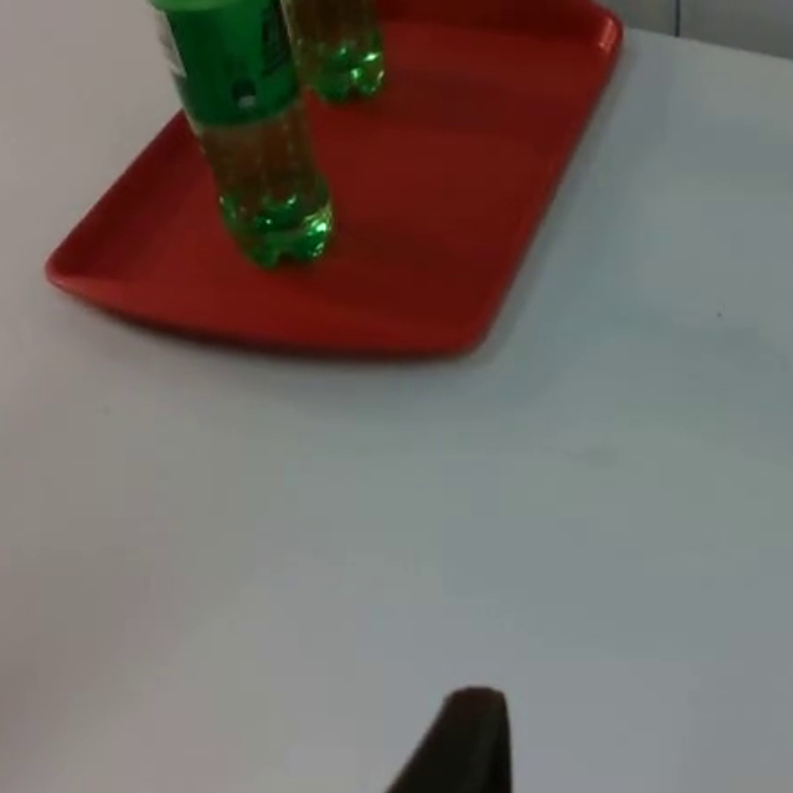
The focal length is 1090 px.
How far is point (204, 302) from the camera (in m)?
0.613
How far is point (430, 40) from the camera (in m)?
0.794
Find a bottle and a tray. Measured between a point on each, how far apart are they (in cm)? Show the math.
Bottle: at (227, 45), depth ≈ 52.6 cm
Tray: at (443, 169), depth ≈ 68.5 cm
Offset in the image plane ≈ 8.7 cm
Depth offset = 68.5 − 52.6 = 15.9 cm
Straight-line distance = √(offset in the image plane² + depth offset²) = √(8.7² + 15.9²) = 18.1 cm
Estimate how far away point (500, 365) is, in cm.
56.9
